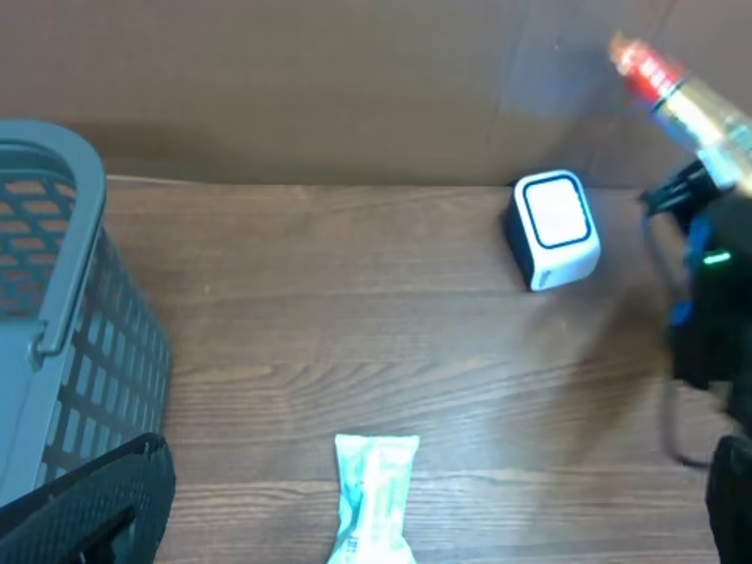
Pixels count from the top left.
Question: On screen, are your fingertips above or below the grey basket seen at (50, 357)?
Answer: below

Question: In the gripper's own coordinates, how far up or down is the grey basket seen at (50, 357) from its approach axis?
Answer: 97 millimeters down

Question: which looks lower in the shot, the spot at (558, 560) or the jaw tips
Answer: the spot at (558, 560)

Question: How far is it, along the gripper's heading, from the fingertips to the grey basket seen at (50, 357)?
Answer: 175 millimeters

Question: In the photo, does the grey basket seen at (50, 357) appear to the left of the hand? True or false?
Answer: true

